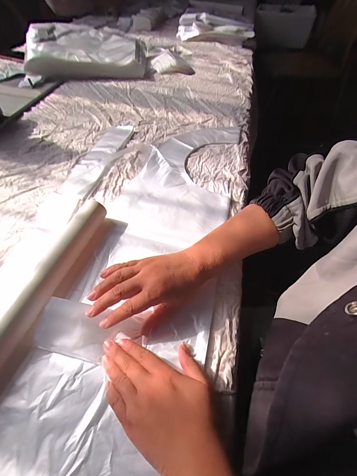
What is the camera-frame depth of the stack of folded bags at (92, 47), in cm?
82.2
